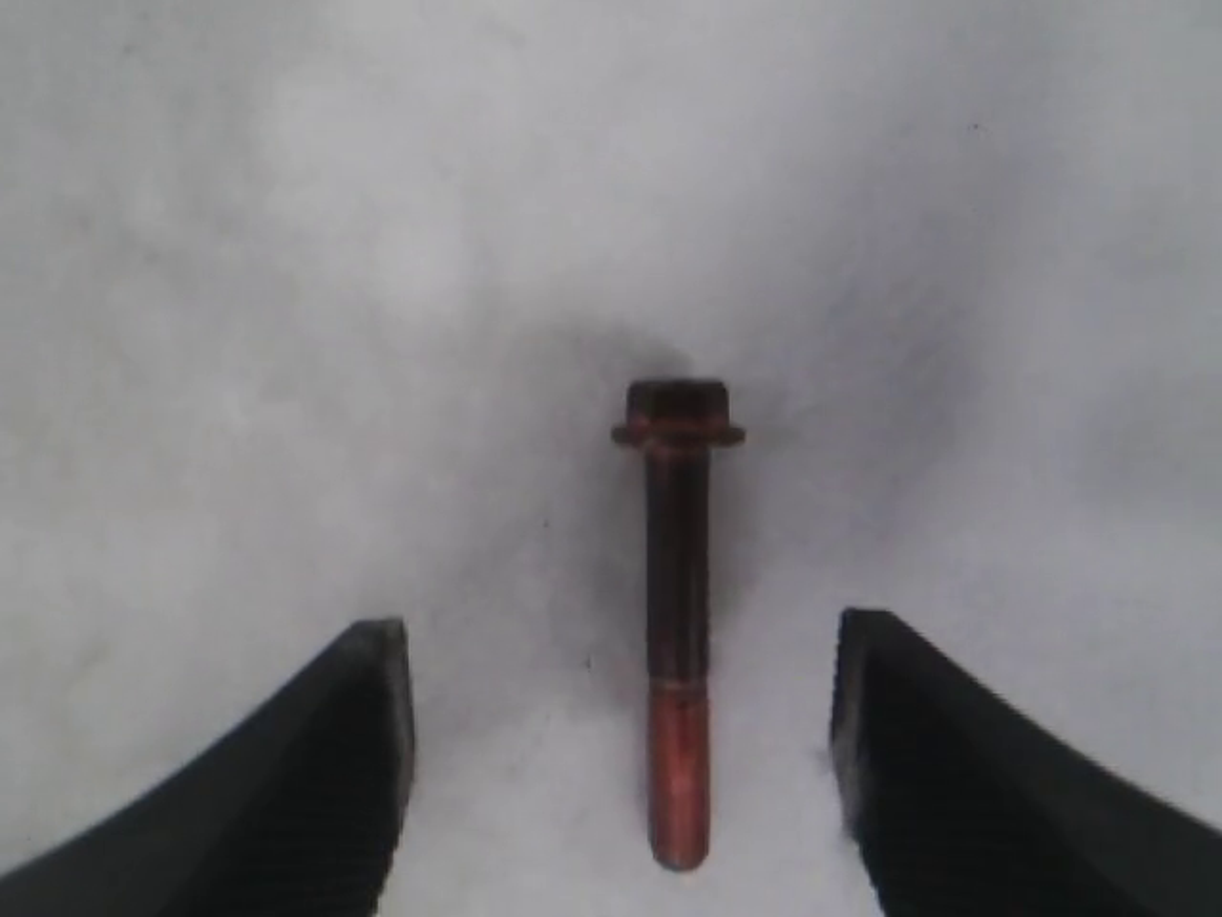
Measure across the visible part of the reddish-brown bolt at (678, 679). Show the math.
Actual size ≈ 7.7 cm
Opposite edges: (678, 381), (678, 870)
Size in the image = 870 - 381 = 489 px
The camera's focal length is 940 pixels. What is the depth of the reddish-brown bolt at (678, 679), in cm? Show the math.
Distance from the camera = focal length · actual size / size in the image = 940 · 7.7 / 489 = 14.8 cm
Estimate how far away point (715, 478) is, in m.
0.164
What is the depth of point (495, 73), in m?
0.161
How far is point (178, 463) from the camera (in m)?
0.145
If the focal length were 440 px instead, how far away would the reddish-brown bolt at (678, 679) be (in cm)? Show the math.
Distance from the camera = focal length · actual size / size in the image = 440 · 7.7 / 489 = 6.9 cm
